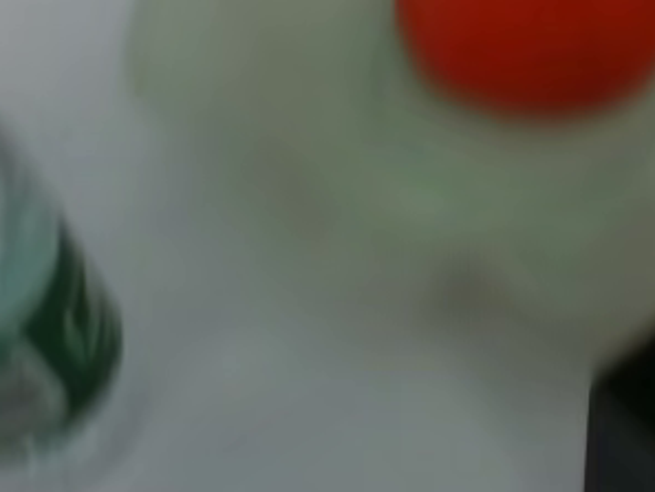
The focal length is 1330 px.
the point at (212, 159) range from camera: 42.0 cm
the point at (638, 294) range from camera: 37.0 cm
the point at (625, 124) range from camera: 40.1 cm
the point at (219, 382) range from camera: 37.4 cm
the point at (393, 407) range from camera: 36.2 cm
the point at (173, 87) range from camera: 43.6 cm
